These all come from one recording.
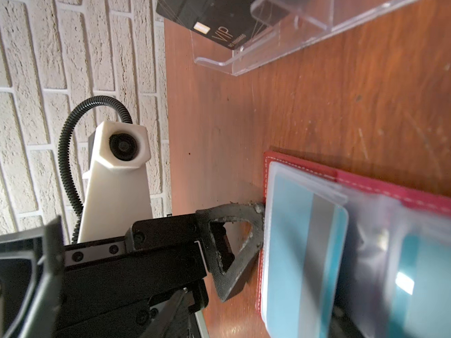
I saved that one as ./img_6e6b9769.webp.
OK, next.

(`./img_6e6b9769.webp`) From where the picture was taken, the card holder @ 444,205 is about 5 cm away.
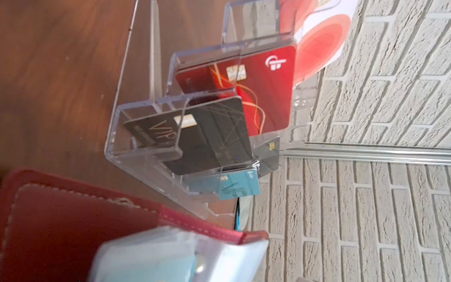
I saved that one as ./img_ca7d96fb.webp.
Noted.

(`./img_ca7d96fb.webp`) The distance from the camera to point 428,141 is 84 cm.
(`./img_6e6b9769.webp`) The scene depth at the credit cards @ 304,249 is 9 cm.
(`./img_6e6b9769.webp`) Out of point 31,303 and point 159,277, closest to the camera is point 31,303.
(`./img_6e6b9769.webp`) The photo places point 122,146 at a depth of 18 cm.
